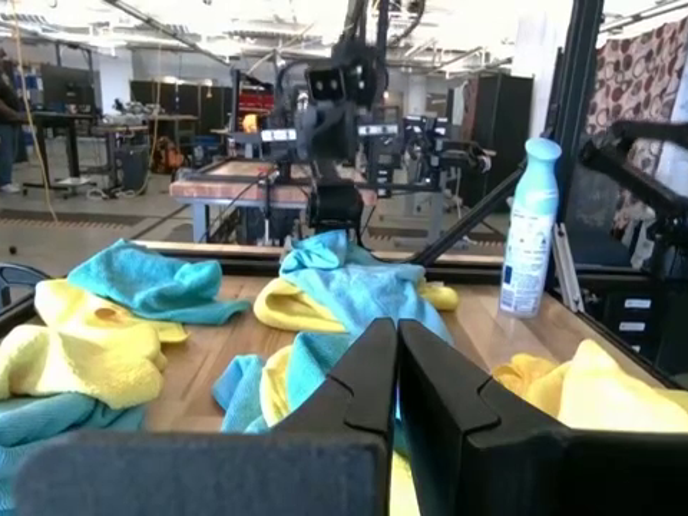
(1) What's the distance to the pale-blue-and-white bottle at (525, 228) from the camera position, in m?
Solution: 0.62 m.
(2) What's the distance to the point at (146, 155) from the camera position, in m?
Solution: 5.52 m.
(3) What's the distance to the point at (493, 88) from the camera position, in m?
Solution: 4.19 m.
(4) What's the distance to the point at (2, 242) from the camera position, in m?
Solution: 3.78 m.
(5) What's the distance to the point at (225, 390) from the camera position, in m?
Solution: 0.42 m.
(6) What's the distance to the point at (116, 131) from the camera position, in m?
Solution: 5.28 m.
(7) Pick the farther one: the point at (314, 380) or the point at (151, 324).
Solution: The point at (151, 324).
